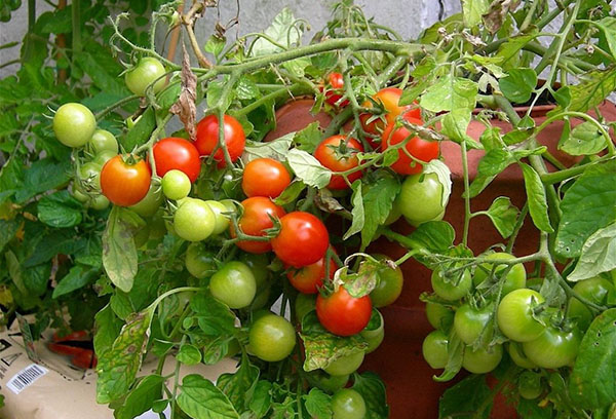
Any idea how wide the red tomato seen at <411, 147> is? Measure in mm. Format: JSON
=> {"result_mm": 34}
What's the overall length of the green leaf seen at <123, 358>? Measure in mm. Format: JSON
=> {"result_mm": 69}
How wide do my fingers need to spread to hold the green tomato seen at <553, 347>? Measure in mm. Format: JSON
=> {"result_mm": 34}
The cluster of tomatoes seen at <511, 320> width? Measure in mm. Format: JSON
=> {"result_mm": 93}
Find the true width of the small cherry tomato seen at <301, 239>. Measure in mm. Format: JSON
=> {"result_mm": 35}
